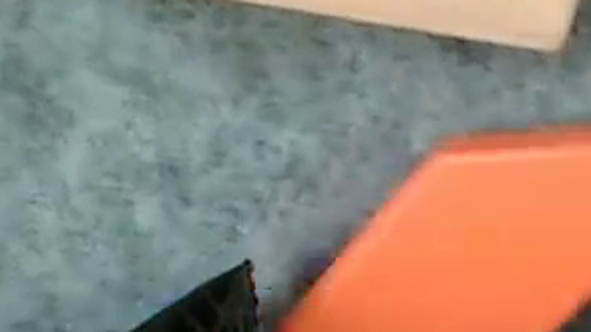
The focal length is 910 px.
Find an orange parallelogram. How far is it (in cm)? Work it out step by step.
Pixel: (493, 260)
Endpoints: (412, 173), (556, 330)
Size in the image = √((556 - 412)² + (330 - 173)²) = 213 px
Physical size ≈ 2.7 cm
Distance from the camera = focal length × physical size / size in the image = 910 × 2.7 / 213 = 11.5 cm
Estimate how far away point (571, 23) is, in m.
0.108
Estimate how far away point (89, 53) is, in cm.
11.7
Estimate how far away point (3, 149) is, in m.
0.122
